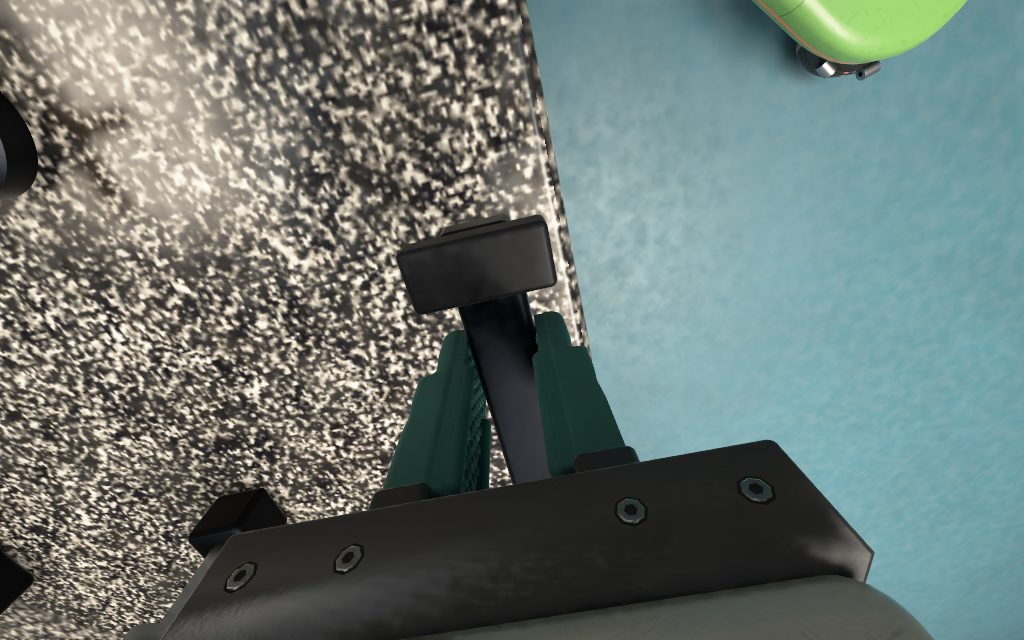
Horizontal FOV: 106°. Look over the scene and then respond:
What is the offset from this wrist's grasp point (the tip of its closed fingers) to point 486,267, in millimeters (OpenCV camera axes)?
(-6, -28, -43)

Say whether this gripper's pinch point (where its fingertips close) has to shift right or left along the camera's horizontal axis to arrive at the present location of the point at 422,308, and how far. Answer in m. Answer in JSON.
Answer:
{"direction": "left", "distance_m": 0.026}

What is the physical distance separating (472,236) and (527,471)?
0.339ft

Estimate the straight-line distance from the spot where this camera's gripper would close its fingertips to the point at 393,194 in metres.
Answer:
0.24

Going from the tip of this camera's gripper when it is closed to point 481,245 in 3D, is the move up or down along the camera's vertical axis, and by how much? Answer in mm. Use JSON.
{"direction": "up", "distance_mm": 33}

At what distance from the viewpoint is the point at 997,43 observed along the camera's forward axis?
95.4 centimetres

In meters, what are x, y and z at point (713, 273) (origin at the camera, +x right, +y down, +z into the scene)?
(0.625, -0.144, 1.196)

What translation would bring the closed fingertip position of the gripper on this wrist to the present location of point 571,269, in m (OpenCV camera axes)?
(0.058, -0.061, 0.214)

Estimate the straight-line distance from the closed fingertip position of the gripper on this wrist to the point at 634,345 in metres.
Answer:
1.22

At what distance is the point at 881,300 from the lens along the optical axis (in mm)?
1250

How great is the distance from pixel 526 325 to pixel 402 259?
1.84 inches

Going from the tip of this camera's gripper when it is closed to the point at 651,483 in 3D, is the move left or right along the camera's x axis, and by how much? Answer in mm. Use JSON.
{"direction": "right", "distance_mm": 23}

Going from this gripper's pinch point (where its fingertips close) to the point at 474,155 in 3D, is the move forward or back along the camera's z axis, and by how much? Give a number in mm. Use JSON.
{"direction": "forward", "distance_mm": 165}

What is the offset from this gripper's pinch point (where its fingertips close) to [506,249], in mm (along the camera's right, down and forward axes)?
(0, -32, -45)

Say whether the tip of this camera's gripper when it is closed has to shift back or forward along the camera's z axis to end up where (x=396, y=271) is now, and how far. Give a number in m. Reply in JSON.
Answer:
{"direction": "forward", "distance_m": 0.206}

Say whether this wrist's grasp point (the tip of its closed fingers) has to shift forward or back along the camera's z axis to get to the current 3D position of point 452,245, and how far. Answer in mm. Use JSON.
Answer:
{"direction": "back", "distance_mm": 46}

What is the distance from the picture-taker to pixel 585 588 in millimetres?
48

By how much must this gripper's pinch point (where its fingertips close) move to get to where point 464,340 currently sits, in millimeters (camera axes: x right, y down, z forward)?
(-16, -5, -14)

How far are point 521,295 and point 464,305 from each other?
0.02 m

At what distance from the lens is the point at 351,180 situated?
0.32 metres
